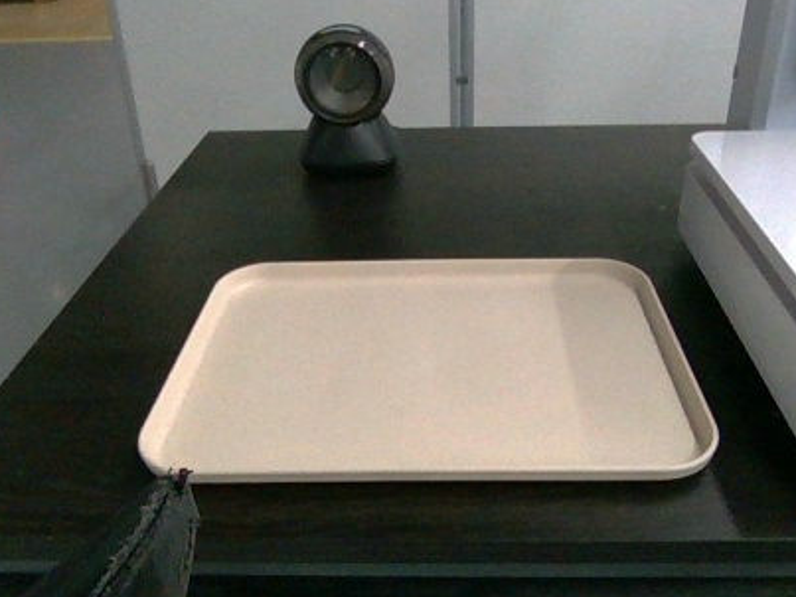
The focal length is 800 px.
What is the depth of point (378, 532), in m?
0.373
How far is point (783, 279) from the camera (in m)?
0.407
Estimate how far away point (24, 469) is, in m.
0.414
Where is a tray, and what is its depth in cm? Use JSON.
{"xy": [488, 368], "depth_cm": 47.8}
